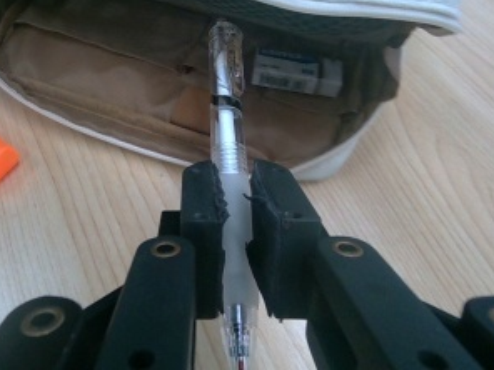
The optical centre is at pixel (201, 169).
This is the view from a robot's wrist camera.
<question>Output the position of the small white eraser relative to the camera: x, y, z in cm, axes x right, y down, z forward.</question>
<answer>(4.6, -5.1, 18.1)</answer>
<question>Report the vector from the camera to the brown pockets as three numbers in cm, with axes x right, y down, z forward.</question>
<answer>(-4.5, -5.6, 20.6)</answer>
